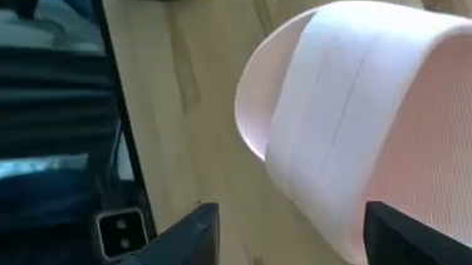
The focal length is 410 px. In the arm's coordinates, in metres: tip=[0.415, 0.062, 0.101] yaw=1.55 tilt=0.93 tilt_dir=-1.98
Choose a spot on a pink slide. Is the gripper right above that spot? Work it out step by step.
Pink slide: at (431, 114)
Where the gripper would land: (444, 190)
Gap right in the picture ≈ -0.003 m
Gap up in the picture ≈ 0.029 m
Picture right, in the arm's axes = (cos(yaw), sin(yaw)) = (cos(1.55), sin(1.55)) = (0.021, 1.000)
Picture up, in the arm's axes = (-sin(yaw), cos(yaw)) = (-1.000, 0.021)
Move = gap right * picture right + gap up * picture up = -0.003 * (0.021, 1.000) + 0.029 * (-1.000, 0.021) = (-0.029, -0.002) m
New position = tip + move = (0.415, 0.062) + (-0.029, -0.002) = (0.386, 0.060) m
Distance to move = sqrt((-0.029)^2 + (-0.002)^2) = 0.029 m
Lined up (within 0.02 m)? 0.029 >= 0.02, so no
